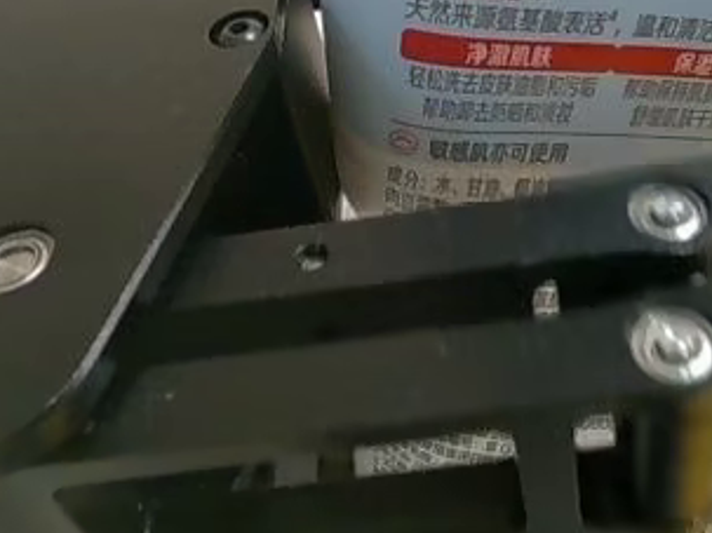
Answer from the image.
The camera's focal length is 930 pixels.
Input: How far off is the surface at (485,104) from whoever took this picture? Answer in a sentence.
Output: The surface at (485,104) lies at roughly 8.0 centimetres from the camera.
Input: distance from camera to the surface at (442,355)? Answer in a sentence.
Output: The photo places the surface at (442,355) at a depth of 6.3 centimetres.
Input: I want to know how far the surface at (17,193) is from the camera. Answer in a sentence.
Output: Measured from the camera, the surface at (17,193) is 7.5 centimetres away.
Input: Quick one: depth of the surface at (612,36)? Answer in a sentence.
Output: From where the picture was taken, the surface at (612,36) is about 7.3 centimetres away.
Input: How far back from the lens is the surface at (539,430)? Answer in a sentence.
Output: The photo places the surface at (539,430) at a depth of 6.3 centimetres.
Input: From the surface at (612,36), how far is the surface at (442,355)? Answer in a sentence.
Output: distance from the surface at (612,36) to the surface at (442,355) is roughly 3.1 centimetres
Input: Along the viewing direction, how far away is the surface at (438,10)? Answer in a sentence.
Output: The distance between the lens and the surface at (438,10) is 7.4 centimetres.
